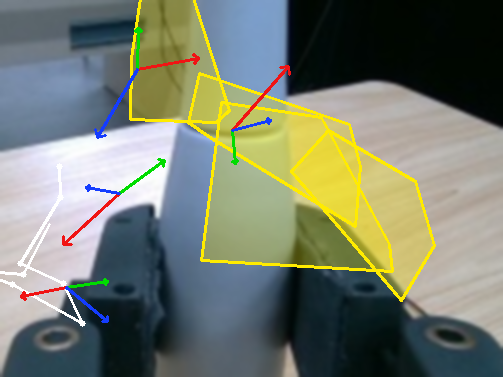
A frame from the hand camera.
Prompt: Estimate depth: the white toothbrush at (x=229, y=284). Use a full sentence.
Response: The camera's distance to the white toothbrush at (x=229, y=284) comes out to 9.0 cm.

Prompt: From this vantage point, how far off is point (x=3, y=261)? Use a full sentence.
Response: As far as I can tell, point (x=3, y=261) is 26.9 cm from the camera.

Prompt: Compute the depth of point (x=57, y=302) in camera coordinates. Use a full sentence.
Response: Relative to the camera, point (x=57, y=302) sits at a depth of 25.0 cm.

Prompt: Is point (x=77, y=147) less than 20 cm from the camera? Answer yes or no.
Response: No

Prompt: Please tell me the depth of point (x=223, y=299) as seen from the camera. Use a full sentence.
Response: Looking through the camera, point (x=223, y=299) is about 9.1 cm away.

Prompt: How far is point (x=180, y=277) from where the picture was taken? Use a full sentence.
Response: The picture puts point (x=180, y=277) at a depth of 9.2 cm.

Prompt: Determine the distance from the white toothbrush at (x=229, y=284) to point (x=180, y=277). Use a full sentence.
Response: The white toothbrush at (x=229, y=284) and point (x=180, y=277) are 0.8 cm apart.

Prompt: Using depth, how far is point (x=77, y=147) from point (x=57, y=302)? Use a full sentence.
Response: In the real scene, point (x=77, y=147) and point (x=57, y=302) are separated by 16.2 cm, point to point.

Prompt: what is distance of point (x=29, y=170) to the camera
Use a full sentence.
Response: The estimated depth of point (x=29, y=170) from the camera is 34.8 cm.

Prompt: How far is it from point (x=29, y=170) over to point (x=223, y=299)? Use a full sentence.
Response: The Euclidean distance from point (x=29, y=170) to point (x=223, y=299) measures 29.6 cm.

